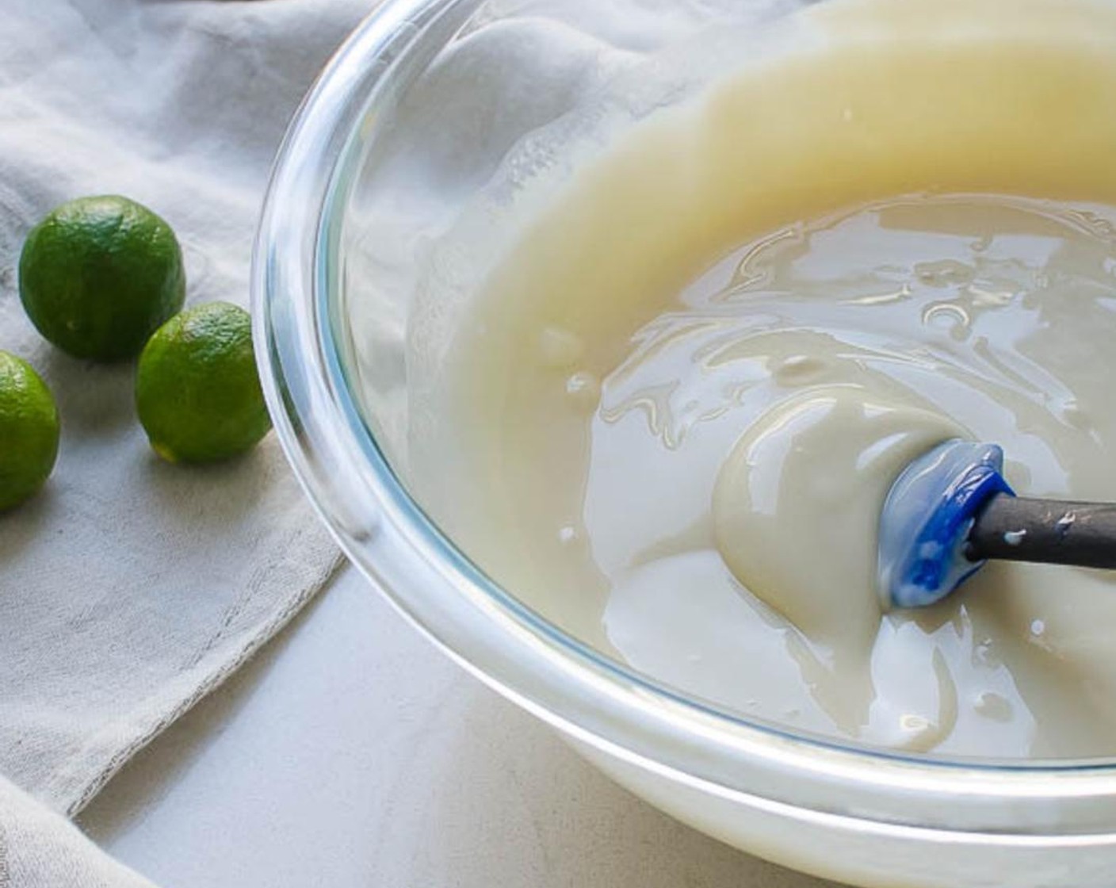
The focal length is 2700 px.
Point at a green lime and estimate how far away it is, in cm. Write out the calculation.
Pixel: (101, 276)
Edges: (28, 311), (175, 240)
Apparent span = sqrt((175 - 28)**2 + (311 - 240)**2) = 163 px
True span ~ 4.1 cm
Distance = focal length * true span / apparent span = 2700 * 4.1 / 163 = 67.9 cm
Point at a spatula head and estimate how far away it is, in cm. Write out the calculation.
Pixel: (934, 521)
Edges: (889, 608), (972, 442)
Apparent span = sqrt((972 - 889)**2 + (608 - 442)**2) = 186 px
True span ~ 3.8 cm
Distance = focal length * true span / apparent span = 2700 * 3.8 / 186 = 55.2 cm
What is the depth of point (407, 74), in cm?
60.2
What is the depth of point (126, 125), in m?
0.74
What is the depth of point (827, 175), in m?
0.67
